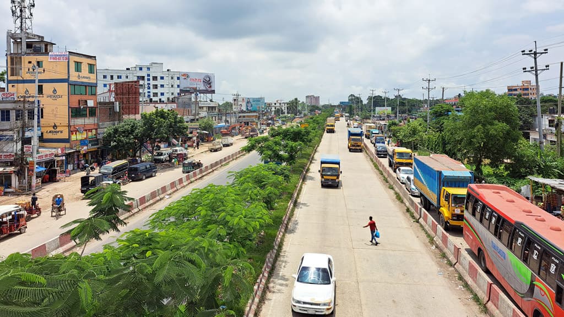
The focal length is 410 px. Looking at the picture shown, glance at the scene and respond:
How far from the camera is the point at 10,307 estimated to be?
5168mm

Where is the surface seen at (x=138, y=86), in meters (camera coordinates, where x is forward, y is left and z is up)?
(65.06, 22.76, 11.40)

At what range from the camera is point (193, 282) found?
738 centimetres

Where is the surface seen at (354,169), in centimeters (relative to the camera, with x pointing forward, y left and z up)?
(5031, -889, -139)

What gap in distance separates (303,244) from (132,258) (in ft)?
46.2

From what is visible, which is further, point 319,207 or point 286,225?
point 319,207

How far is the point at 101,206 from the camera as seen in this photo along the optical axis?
38.6 feet

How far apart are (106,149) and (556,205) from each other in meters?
49.1

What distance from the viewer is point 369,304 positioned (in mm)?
14984

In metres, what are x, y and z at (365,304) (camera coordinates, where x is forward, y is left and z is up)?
(14.95, -3.04, -5.33)

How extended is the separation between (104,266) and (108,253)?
1.88 m

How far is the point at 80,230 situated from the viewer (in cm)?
960

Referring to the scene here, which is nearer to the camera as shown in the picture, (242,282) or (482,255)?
(242,282)

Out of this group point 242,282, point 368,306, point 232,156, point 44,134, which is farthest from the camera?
point 232,156

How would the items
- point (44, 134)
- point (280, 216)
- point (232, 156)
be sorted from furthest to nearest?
point (232, 156), point (44, 134), point (280, 216)

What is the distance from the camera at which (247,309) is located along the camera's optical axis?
1308 centimetres

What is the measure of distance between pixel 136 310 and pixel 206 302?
1.39 m

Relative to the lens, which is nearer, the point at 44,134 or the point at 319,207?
the point at 319,207

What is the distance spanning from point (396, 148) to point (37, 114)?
1501 inches

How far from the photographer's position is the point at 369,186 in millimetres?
39469

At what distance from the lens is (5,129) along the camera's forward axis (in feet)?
139

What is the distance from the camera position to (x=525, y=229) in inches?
522

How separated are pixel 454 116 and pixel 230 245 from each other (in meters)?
31.9
